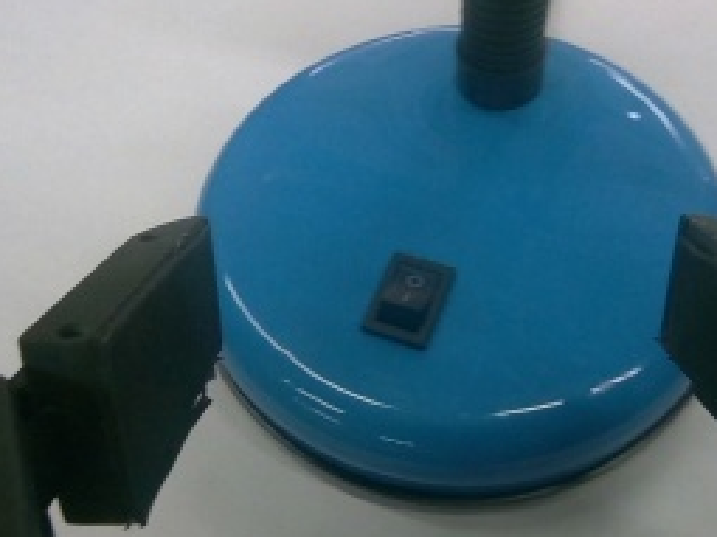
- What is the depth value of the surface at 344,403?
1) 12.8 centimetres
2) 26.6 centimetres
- 1) 12.8 centimetres
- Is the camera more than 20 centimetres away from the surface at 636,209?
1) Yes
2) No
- 2) No
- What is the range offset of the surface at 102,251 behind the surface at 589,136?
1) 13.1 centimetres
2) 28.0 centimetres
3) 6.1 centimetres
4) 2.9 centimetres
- 4) 2.9 centimetres
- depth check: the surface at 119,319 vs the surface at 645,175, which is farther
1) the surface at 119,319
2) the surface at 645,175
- 2) the surface at 645,175
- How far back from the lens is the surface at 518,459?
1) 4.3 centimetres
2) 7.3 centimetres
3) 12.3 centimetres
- 3) 12.3 centimetres
